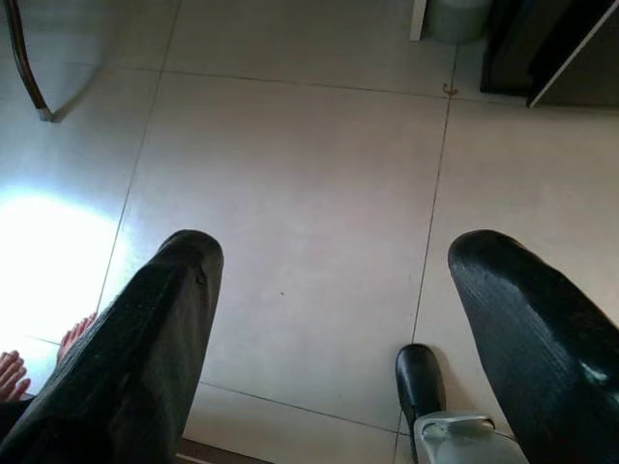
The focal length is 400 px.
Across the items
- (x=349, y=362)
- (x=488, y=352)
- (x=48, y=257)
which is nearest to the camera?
(x=488, y=352)

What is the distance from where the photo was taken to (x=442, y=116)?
68.3 centimetres

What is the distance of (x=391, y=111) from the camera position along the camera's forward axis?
2.291 ft

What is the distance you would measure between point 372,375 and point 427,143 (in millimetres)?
398

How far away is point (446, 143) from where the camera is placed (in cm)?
67.3

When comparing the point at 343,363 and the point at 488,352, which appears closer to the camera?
the point at 488,352

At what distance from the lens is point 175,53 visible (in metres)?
0.821

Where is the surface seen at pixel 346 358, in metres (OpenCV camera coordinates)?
(0.054, 0.206, 0.644)

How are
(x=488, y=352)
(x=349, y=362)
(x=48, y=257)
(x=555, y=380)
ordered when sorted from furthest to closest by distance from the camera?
(x=48, y=257), (x=349, y=362), (x=488, y=352), (x=555, y=380)

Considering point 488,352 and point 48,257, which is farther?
point 48,257

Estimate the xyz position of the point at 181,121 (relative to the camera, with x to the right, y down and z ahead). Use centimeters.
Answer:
(-26.1, -21.9, 77.8)

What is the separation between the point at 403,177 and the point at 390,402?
36.8 centimetres

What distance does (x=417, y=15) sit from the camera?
655 millimetres

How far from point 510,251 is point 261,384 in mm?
640

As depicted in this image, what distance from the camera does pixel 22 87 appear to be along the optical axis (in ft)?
2.809

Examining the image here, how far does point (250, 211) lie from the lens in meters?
0.710

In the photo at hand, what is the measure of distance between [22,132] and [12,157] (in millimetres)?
56

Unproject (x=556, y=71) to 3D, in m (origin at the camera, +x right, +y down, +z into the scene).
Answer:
(0.332, -0.220, 0.538)

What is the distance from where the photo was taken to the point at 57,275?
756 mm

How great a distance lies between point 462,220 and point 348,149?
0.750 feet

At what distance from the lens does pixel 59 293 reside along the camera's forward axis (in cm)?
74.9

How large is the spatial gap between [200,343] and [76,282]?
2.587 feet

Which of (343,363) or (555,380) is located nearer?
(555,380)
